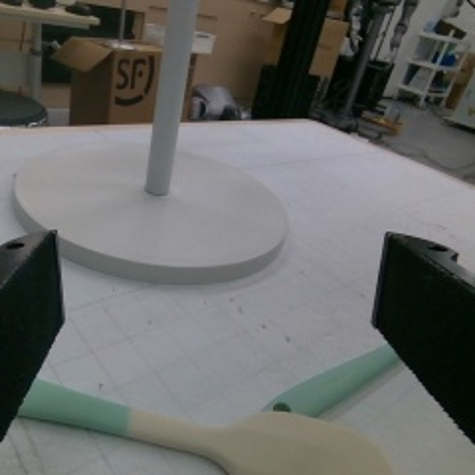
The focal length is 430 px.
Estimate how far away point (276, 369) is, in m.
0.211
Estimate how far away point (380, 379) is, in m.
0.217
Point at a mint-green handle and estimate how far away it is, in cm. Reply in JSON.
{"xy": [321, 390], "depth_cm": 19.6}
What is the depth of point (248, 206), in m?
0.342
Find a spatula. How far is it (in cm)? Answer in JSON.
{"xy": [278, 442], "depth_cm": 16.7}
